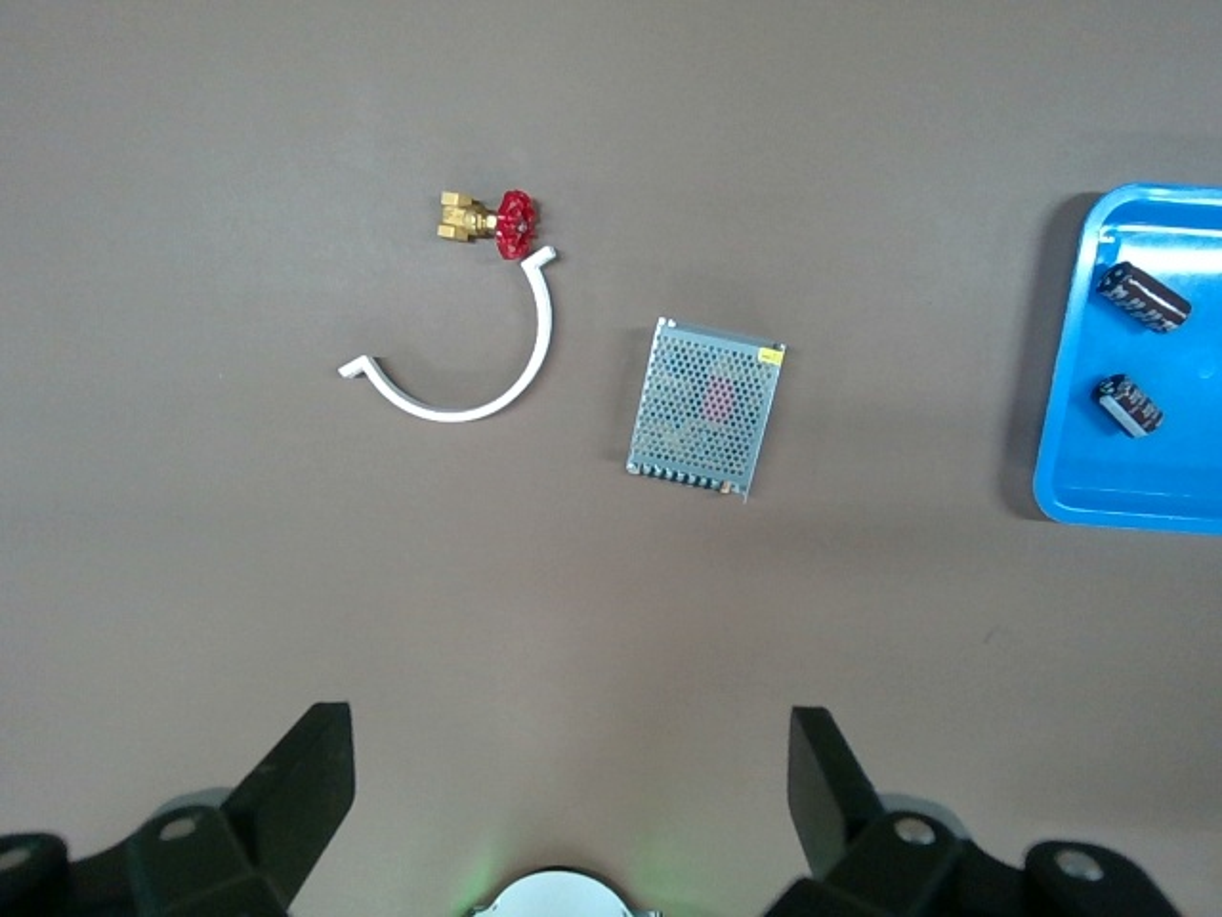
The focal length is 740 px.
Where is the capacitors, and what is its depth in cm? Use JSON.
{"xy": [1142, 297], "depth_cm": 55.8}
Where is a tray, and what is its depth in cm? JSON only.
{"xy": [1070, 384], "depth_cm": 57.1}
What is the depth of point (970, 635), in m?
0.65
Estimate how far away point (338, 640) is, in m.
0.67
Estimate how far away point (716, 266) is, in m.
0.59
